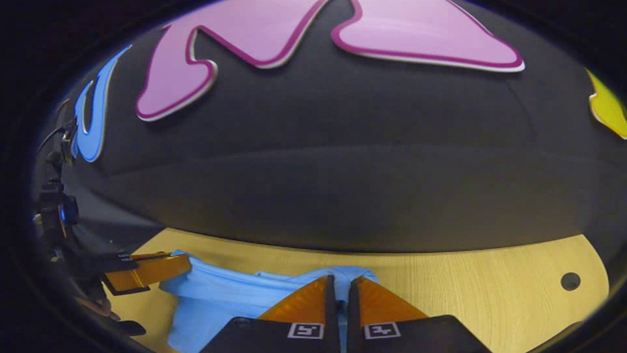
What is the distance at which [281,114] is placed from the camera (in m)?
0.173

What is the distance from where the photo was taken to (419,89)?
0.123 meters

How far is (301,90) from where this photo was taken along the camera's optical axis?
153mm

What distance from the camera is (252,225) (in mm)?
318

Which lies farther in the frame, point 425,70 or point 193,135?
point 193,135

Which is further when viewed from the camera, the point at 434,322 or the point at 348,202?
the point at 348,202

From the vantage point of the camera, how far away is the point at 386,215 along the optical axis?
22.9 centimetres

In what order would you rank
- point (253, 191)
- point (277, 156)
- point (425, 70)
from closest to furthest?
point (425, 70)
point (277, 156)
point (253, 191)

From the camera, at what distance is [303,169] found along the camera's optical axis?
20.9 centimetres

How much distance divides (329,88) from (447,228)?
24.8 cm

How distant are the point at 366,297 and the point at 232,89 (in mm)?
225

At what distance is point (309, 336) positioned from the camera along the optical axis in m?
0.051

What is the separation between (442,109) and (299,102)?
120 millimetres

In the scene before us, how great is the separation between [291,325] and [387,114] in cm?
17.2

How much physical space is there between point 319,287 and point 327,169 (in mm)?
129

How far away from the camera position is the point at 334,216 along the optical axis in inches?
9.91

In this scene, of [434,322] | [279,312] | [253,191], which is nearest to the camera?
[434,322]

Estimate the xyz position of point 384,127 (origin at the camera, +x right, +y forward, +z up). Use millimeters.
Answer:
(58, 155, 49)

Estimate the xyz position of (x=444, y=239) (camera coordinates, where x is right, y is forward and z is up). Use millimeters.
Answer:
(196, 234, -102)

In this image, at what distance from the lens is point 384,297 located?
8.7cm

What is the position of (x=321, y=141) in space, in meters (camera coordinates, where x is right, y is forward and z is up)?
(0.007, 0.181, 0.037)

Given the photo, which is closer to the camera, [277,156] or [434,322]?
[434,322]

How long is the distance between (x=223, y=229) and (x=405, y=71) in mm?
421
